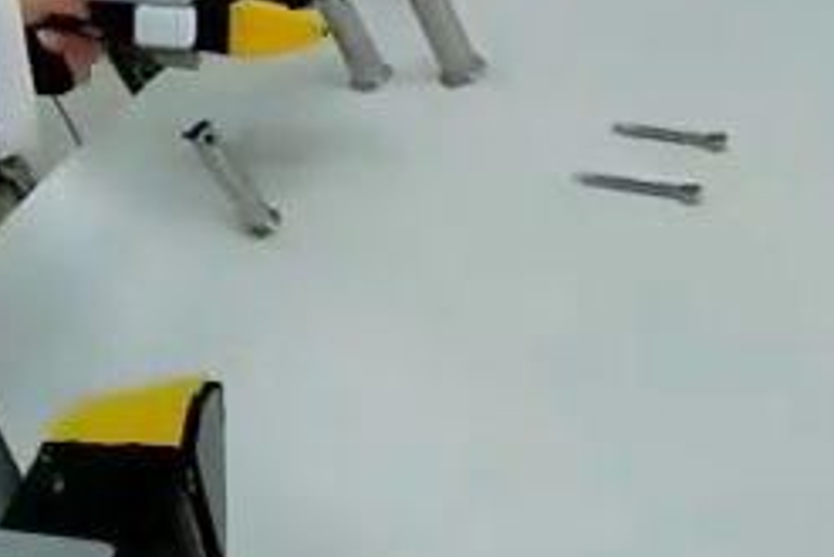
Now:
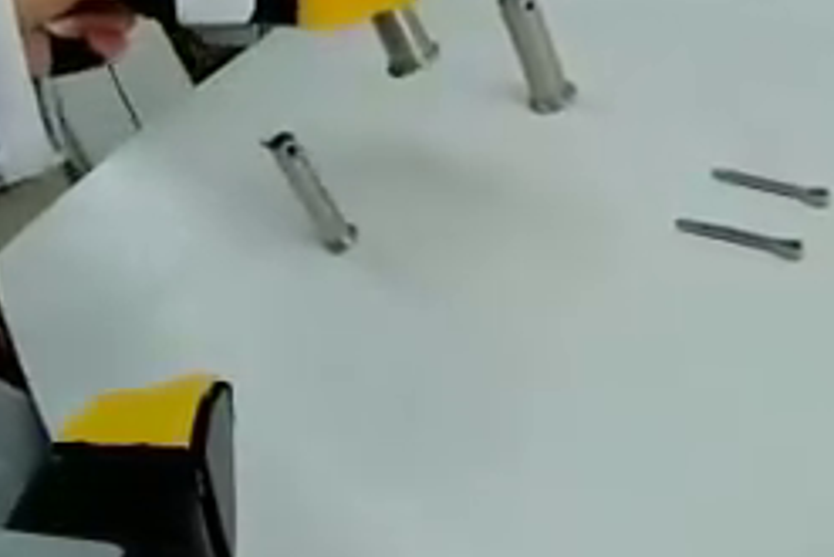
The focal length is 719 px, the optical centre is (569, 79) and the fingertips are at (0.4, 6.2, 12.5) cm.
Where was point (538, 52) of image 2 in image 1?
[444, 27]
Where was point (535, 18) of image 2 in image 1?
out of view
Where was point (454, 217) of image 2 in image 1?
[371, 192]
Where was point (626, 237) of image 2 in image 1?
[532, 199]
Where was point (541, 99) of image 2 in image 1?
[451, 73]
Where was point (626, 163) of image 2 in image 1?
[531, 127]
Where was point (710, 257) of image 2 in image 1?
[611, 210]
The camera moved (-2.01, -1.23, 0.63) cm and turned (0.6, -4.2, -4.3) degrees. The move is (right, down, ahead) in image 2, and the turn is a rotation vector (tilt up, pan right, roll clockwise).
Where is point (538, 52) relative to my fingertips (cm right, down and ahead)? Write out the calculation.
Match in image 1: (444, 27)
Lens distortion: too large to triangulate
Depth ~ 36.3 cm
Right of the camera = (x - centre x) * depth / focal length = (538 - 569) * 36.3 / 719 = -1.6 cm
Down from the camera = (y - centre y) * depth / focal length = (52 - 79) * 36.3 / 719 = -1.4 cm
Offset = (right, down, depth) - fingertips = (-1.6, -1.4, 36.3) - (0.4, 6.2, 12.5) = (-2.0, -7.6, 23.8) cm
Is that point where the fingertips would close? no
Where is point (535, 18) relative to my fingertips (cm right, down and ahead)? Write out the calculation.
Match in image 1: out of view, so can't triangulate
Depth ~ 35.5 cm
Right of the camera = (x - centre x) * depth / focal length = (535 - 569) * 35.5 / 719 = -1.7 cm
Down from the camera = (y - centre y) * depth / focal length = (18 - 79) * 35.5 / 719 = -3.0 cm
Offset = (right, down, depth) - fingertips = (-1.7, -3.0, 35.5) - (0.4, 6.2, 12.5) = (-2.1, -9.2, 23.0) cm
Is that point where the fingertips would close? no
